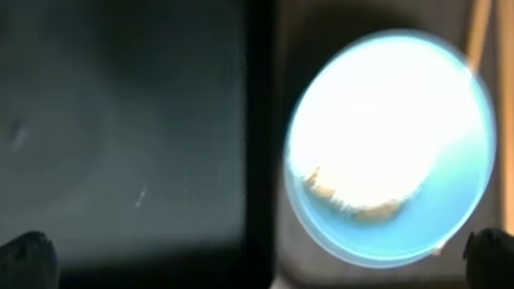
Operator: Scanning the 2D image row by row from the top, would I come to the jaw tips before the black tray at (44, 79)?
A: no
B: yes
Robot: A
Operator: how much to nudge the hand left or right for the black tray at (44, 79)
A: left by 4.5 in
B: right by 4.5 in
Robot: A
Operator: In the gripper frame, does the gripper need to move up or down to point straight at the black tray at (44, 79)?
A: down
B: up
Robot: A
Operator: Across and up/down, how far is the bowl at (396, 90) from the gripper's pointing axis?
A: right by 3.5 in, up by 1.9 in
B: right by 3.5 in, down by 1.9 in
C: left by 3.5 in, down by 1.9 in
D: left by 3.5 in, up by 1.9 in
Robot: B
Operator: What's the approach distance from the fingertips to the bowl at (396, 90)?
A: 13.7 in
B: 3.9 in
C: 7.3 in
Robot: C
